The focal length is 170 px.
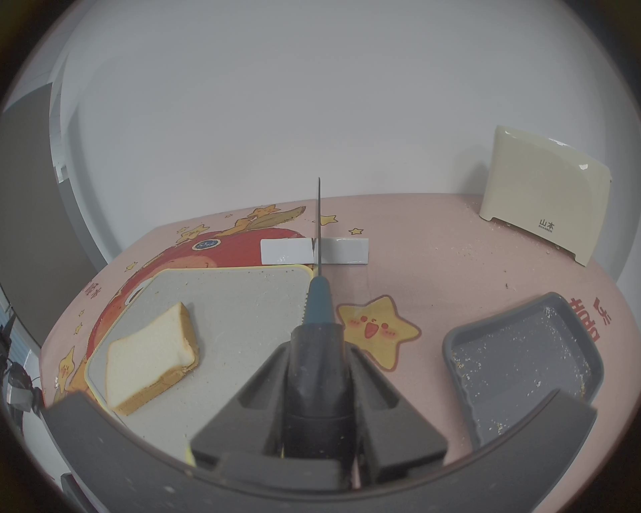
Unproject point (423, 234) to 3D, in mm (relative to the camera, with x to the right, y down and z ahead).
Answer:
(138, -28, 207)

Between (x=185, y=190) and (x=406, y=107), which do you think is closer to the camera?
(x=406, y=107)

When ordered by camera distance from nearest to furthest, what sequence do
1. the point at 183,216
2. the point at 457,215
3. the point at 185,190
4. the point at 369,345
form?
the point at 369,345 < the point at 457,215 < the point at 185,190 < the point at 183,216

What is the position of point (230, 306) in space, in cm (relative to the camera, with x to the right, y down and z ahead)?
(-8.2, 4.7, 14.6)

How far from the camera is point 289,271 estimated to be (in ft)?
0.58

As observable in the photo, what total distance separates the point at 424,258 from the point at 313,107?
34.3cm

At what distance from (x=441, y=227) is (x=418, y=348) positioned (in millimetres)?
193

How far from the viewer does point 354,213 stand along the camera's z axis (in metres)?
0.29

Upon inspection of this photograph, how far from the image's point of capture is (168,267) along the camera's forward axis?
0.23m

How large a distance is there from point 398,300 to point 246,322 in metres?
0.13

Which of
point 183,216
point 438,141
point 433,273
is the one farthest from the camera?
point 183,216

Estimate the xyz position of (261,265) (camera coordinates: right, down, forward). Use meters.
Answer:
(-0.068, 0.011, 0.198)

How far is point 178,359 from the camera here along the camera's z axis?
92mm

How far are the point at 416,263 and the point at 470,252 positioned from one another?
0.255ft

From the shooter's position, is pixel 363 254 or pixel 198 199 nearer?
pixel 363 254

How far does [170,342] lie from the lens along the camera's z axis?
0.10 metres

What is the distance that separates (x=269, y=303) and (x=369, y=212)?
22.5 centimetres

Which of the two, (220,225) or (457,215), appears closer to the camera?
(457,215)

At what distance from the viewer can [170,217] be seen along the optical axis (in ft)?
1.50

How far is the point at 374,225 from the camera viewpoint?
24.6 cm

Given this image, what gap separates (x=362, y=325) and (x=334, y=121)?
0.37 meters

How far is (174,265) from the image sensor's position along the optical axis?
0.23 meters

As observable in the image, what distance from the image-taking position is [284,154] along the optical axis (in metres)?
0.34
